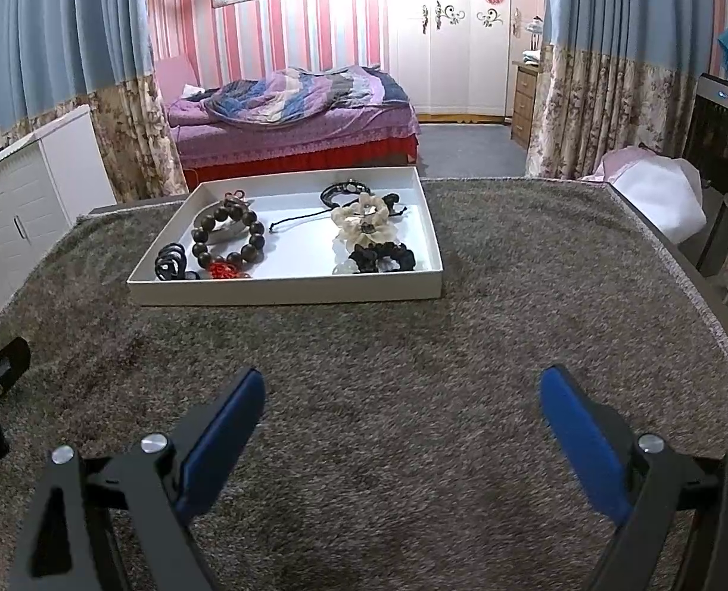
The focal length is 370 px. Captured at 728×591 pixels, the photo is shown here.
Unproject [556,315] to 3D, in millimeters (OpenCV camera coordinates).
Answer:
(183, 22, 317)

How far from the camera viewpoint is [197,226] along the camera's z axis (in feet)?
1.441

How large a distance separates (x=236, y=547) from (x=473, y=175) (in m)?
2.527

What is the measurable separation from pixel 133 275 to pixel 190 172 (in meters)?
2.279

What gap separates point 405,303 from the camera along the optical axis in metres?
0.346

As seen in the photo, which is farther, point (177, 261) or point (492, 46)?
point (492, 46)

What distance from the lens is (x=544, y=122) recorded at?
4.642 feet

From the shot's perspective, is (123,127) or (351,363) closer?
(351,363)

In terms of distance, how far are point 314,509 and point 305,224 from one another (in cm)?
34.6

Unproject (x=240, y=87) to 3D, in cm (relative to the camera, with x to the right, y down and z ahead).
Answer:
(-115.8, -181.8, 278.0)

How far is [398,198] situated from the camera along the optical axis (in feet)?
1.530

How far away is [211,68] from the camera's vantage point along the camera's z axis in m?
3.394

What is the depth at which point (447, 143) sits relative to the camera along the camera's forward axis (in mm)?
2871

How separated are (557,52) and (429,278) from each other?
60.25 inches

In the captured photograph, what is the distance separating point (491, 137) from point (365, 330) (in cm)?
327.3

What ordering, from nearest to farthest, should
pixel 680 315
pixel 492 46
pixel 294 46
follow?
pixel 680 315 < pixel 492 46 < pixel 294 46

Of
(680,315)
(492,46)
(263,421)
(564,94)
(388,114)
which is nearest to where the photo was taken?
(263,421)

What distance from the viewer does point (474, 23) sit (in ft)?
8.844

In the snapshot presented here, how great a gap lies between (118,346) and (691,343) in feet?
1.927

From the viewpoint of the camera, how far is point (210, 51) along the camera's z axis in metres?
3.247

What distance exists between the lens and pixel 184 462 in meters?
0.070

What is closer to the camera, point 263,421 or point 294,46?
point 263,421

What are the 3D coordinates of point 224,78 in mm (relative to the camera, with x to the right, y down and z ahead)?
(-1689, -2446, 3489)
